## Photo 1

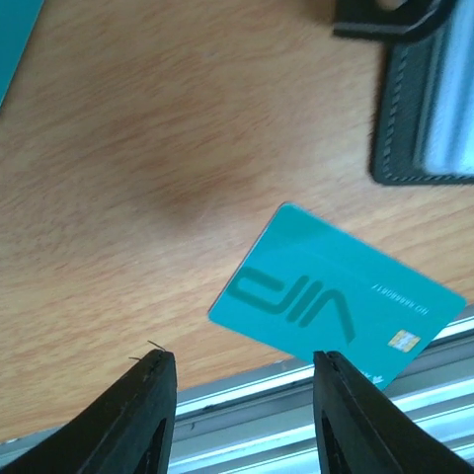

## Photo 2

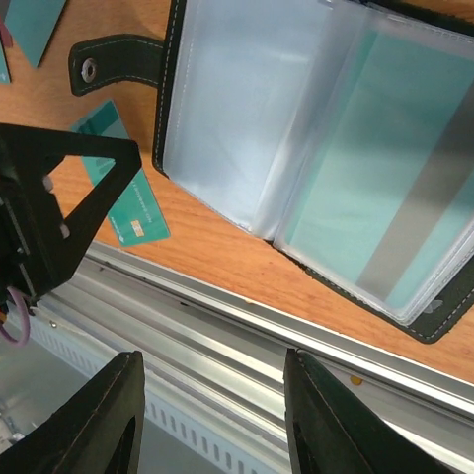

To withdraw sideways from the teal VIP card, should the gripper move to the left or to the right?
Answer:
Right.
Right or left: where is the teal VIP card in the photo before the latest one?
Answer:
Right.
